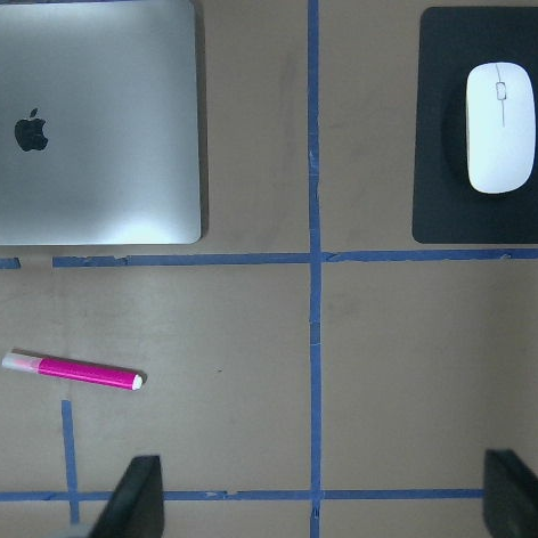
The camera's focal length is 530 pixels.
> If the wrist camera were aimed at the mouse, which way should it pan to aim at the notebook, right or left?
left
> Suppose this photo were printed on window glass so it reads correctly from indoors. Seen from indoors, is the mouse to the left or right of the notebook?
right
